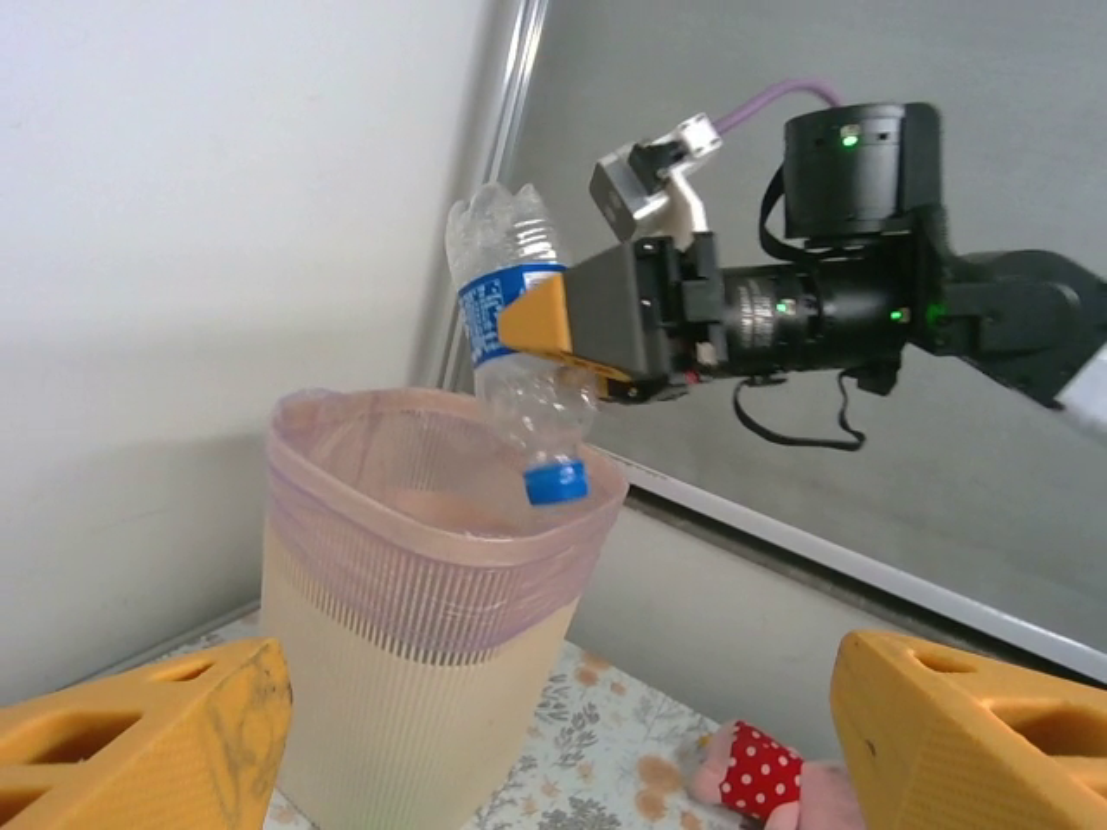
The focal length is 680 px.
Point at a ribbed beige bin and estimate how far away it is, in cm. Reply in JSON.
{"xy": [421, 592], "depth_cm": 42.5}
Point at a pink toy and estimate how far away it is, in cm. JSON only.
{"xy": [755, 777], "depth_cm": 62.5}
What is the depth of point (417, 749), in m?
0.47
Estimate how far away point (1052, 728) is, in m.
0.07
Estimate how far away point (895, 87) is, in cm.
69.0
